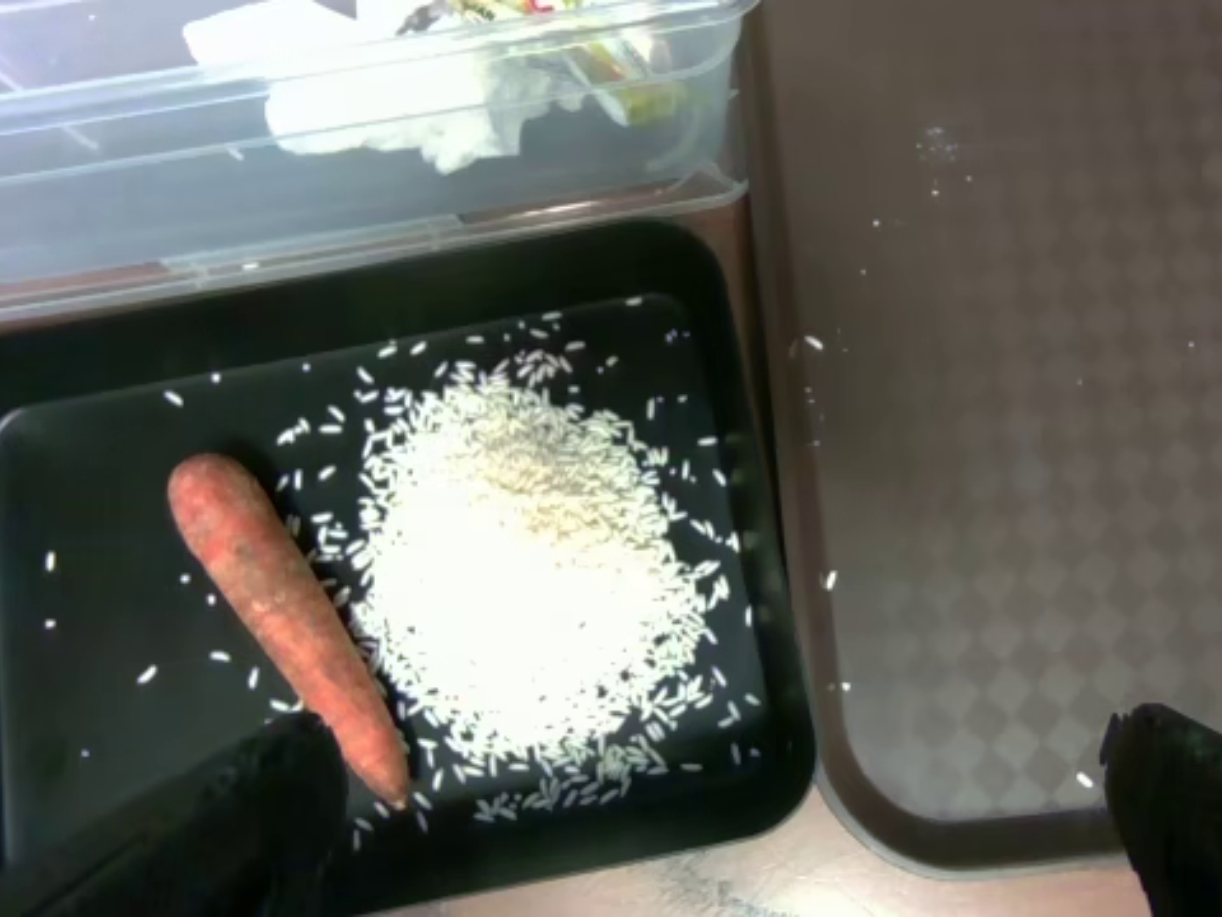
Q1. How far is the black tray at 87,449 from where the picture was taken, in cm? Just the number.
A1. 28.2

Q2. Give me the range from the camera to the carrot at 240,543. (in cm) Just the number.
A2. 25.2

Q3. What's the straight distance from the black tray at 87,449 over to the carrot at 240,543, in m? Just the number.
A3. 0.082

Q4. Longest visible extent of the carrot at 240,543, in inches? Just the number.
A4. 5.0

